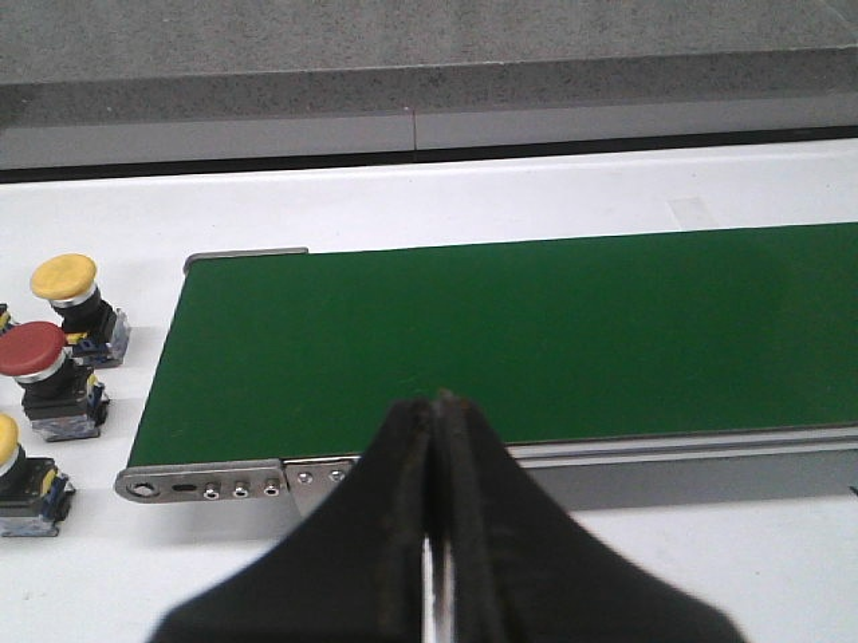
> Can I get the width of the yellow button near 63,275? Round it.
4 cm
> So how far away from us is the yellow button near 63,275 in this picture? Round it.
41 cm
> How far back from the lens is the red button near 31,347? Round it.
37 cm
